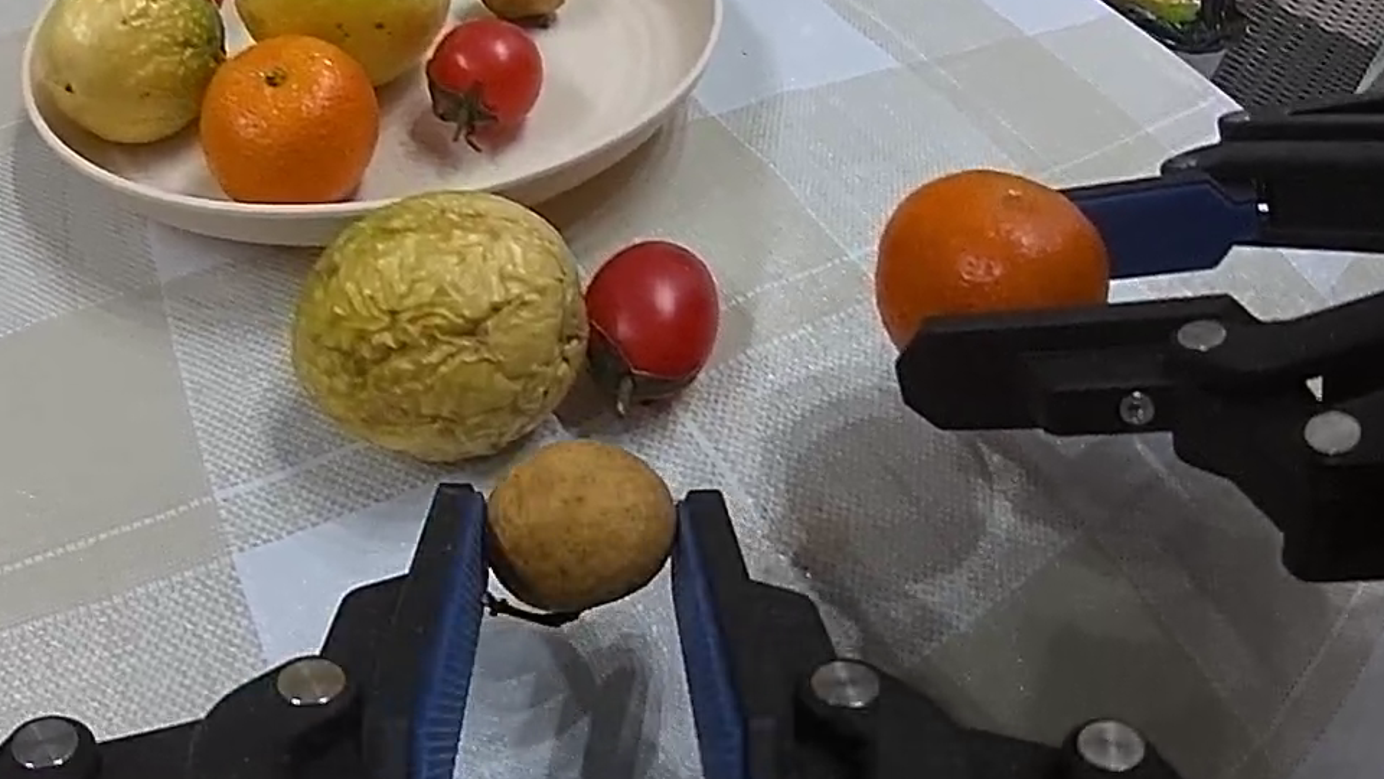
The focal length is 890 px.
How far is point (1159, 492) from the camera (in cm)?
18.4
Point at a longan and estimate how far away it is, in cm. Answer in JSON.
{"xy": [581, 544], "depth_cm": 11.8}
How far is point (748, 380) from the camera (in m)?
0.21
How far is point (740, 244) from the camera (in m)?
0.24
